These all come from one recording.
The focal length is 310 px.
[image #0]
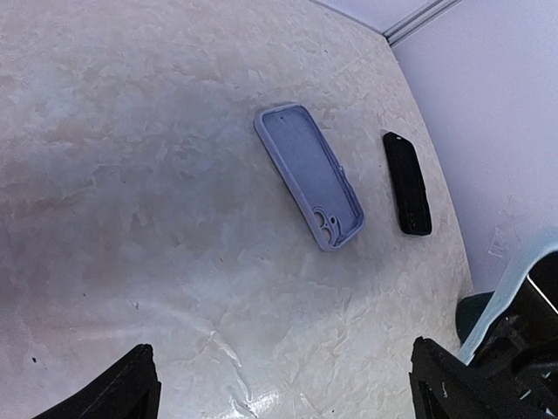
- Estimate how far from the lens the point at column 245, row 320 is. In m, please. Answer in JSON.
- {"value_m": 0.229}
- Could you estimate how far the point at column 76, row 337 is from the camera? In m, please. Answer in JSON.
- {"value_m": 0.155}
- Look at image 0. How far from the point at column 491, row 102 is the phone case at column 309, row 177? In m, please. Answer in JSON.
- {"value_m": 0.475}
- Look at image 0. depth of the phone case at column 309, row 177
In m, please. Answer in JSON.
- {"value_m": 0.307}
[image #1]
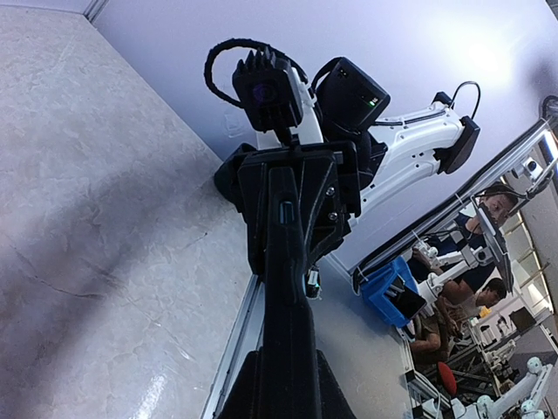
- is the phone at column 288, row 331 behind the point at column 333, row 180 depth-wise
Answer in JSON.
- {"value": false}
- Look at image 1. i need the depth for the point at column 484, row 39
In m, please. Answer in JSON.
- {"value_m": 0.536}
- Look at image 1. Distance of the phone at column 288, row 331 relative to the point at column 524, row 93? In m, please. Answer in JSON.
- {"value_m": 0.854}
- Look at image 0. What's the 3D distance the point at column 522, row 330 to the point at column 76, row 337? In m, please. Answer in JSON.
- {"value_m": 0.250}
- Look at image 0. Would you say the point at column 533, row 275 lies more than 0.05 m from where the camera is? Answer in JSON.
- {"value": true}
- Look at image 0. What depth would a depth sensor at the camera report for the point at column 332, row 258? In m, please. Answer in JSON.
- {"value_m": 0.300}
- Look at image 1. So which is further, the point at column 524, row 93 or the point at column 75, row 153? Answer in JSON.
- {"value": "point at column 524, row 93"}
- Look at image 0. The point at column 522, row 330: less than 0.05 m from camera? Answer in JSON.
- {"value": false}
